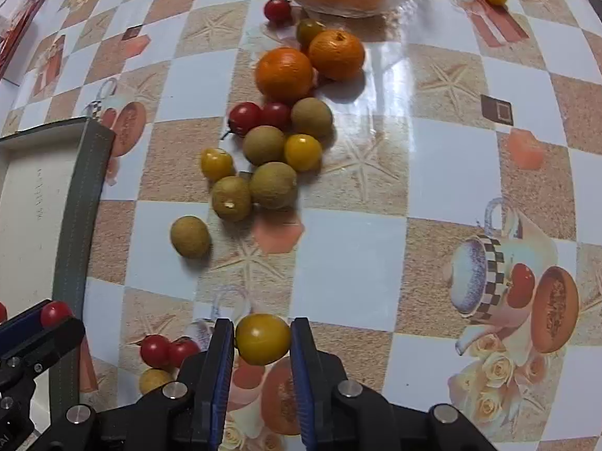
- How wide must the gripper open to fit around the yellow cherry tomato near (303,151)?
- 0.8 in
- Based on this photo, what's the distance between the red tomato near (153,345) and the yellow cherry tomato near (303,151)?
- 6.0 in
